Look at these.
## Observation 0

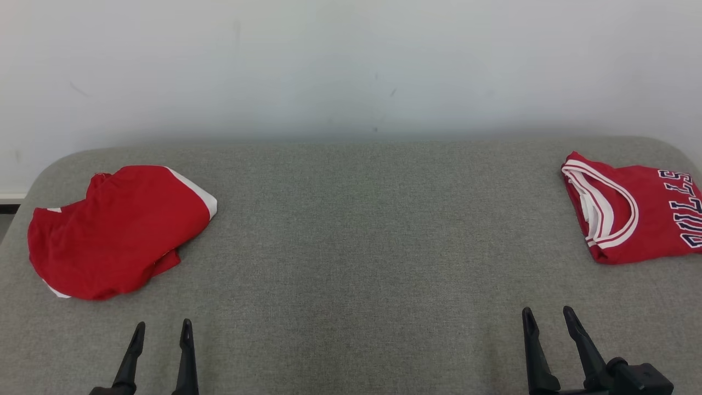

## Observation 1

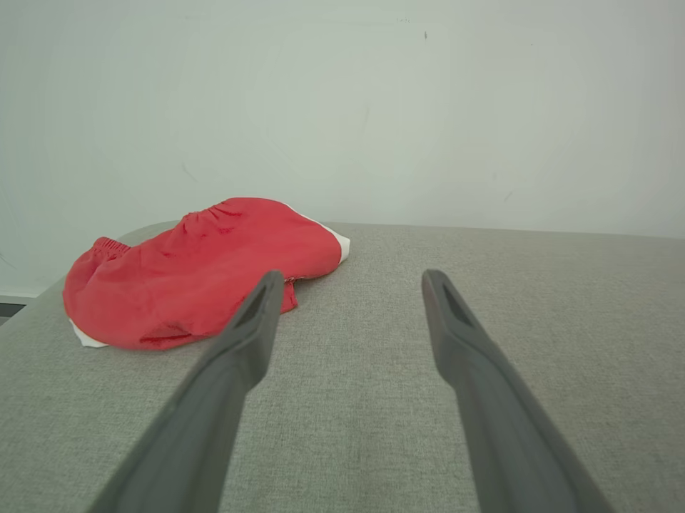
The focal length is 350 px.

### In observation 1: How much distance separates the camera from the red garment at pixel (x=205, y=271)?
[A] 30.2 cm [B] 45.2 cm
A

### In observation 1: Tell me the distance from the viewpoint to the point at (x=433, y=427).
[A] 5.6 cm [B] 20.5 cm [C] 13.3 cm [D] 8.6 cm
B

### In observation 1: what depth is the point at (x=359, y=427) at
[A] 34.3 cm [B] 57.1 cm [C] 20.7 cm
C

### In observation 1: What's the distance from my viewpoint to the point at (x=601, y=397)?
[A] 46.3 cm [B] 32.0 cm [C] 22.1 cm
C

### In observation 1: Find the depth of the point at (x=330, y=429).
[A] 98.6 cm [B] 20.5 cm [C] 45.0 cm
B

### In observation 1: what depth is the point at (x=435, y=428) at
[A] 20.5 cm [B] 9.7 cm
A

